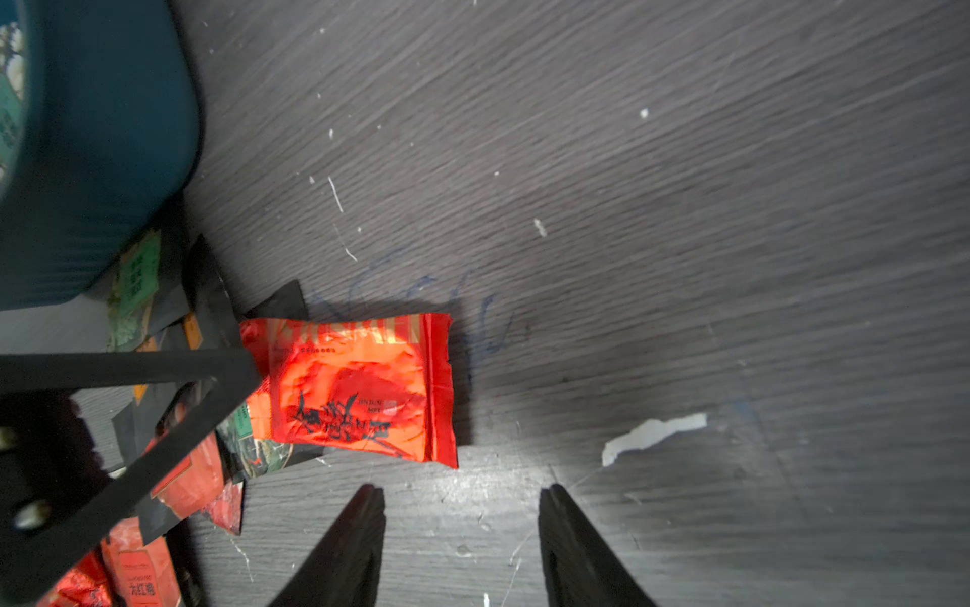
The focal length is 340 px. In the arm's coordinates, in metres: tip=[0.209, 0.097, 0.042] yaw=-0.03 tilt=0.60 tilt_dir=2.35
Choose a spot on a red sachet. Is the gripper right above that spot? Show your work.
Red sachet: at (355, 388)
Spot straight below the gripper: (514, 446)
Offset right in the image ~ -0.064 m
Offset up in the image ~ 0.016 m
Image right, in the arm's axes = (cos(yaw), sin(yaw)) = (cos(-0.03), sin(-0.03)) = (1.000, -0.030)
Image up, in the arm's axes = (-sin(yaw), cos(yaw)) = (0.030, 1.000)
Move = offset right * image right + offset up * image up = -0.064 * (1.000, -0.030) + 0.016 * (0.030, 1.000) = (-0.064, 0.018) m
Target = tip + move = (0.209, 0.097) + (-0.064, 0.018) = (0.145, 0.115) m
Distance to move = sqrt((-0.064)**2 + 0.018**2) = 0.066 m
Lined up (within 0.02 m)? 0.066 >= 0.02, so no
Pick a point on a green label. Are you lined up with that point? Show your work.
Green label: at (139, 262)
Spot straight below the gripper: (514, 446)
Offset right in the image ~ -0.231 m
Offset up in the image ~ 0.067 m
Image right, in the arm's axes = (cos(yaw), sin(yaw)) = (cos(-0.03), sin(-0.03)) = (1.000, -0.030)
Image up, in the arm's axes = (-sin(yaw), cos(yaw)) = (0.030, 1.000)
Move = offset right * image right + offset up * image up = -0.231 * (1.000, -0.030) + 0.067 * (0.030, 1.000) = (-0.229, 0.074) m
Target = tip + move = (0.209, 0.097) + (-0.229, 0.074) = (-0.020, 0.171) m
Distance to move = sqrt((-0.229)**2 + 0.074**2) = 0.241 m
Lined up (within 0.02 m)? 0.241 >= 0.02, so no
